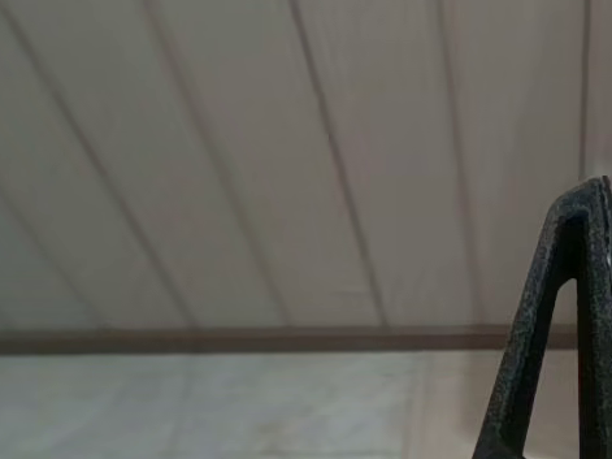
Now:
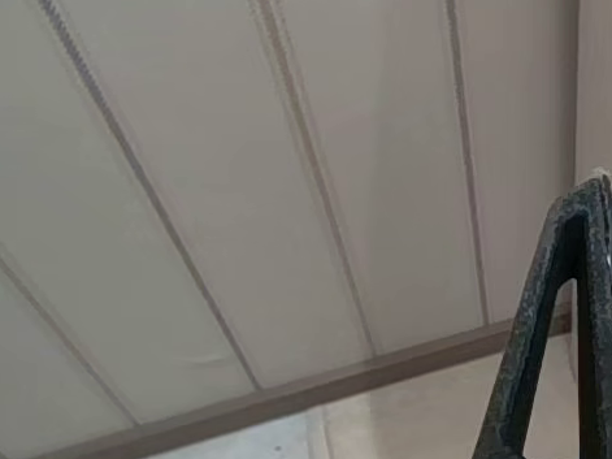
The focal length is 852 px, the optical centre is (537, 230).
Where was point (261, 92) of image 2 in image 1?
[431, 104]
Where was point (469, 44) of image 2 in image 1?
[596, 101]
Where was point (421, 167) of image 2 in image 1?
[543, 184]
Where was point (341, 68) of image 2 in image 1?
[493, 98]
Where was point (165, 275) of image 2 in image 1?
[334, 219]
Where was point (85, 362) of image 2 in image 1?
[264, 267]
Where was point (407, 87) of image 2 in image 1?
[542, 122]
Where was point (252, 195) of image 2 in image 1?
[409, 176]
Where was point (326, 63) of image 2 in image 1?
[483, 92]
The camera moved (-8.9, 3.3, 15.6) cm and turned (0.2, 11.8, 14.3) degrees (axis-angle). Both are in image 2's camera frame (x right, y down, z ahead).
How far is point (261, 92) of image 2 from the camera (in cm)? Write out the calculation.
Same point in image 1: (431, 104)
Lens distortion: small
Without the rotation = (431, 104) rotated by (-0.2, -11.8, -14.3) degrees = (218, 155)
Shift in y = 155 − 92 = 63 px
Pixels from centre = 155 − 230 = -75 px
Depth = (focal length × move down − pixels from centre × move ahead) ÷ shift = (852 × 3.3 − (-75) × 15.6) ÷ 63 = (2811.6 − (-1170)) ÷ 63 = 3981.6 ÷ 63 = 63.2 cm
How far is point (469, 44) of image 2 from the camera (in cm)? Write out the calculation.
Same point in image 1: (596, 101)
Lens distortion: small
Without the rotation = (596, 101) rotated by (-0.2, -11.8, -14.3) degrees = (388, 114)
Shift in x = 388 − 469 = -81 px
Pixels from centre = 388 − 537 = -149 px
Depth = (focal length × move right − pixels from centre × move ahead) ÷ shift = (852 × (-8.9) − (-149) × 15.6) ÷ (-81) = (-7582.8 − (-2324.4)) ÷ (-81) = -5258.4 ÷ (-81) = 64.9 cm
